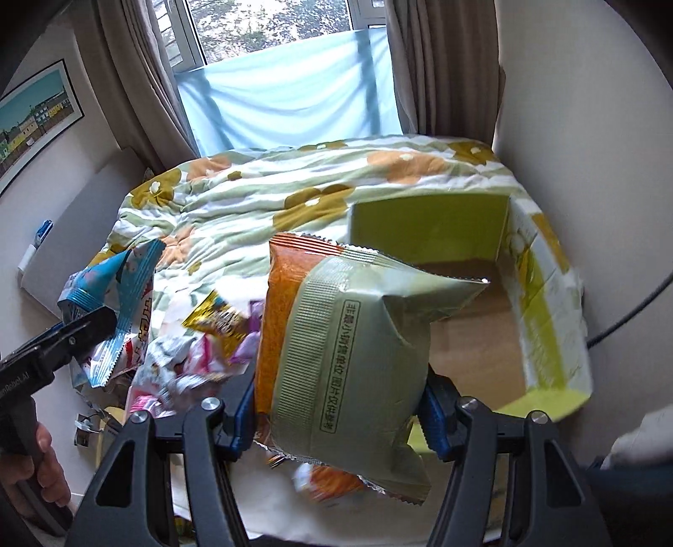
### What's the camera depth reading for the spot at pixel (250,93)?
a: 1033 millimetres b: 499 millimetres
a: 1033 millimetres

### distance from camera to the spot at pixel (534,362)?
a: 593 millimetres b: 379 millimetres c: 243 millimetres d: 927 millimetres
c: 243 millimetres

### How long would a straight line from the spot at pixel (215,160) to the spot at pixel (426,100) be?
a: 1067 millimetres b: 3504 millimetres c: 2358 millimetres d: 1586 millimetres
a: 1067 millimetres

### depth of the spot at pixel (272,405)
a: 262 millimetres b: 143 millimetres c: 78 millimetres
c: 78 millimetres

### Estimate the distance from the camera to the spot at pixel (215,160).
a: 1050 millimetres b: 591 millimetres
a: 1050 millimetres

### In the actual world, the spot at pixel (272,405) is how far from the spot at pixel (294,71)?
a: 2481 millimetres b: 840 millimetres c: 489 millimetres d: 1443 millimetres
d: 1443 millimetres

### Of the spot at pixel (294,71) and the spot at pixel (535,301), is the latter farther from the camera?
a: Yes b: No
b: No

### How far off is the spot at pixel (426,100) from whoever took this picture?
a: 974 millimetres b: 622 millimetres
a: 974 millimetres

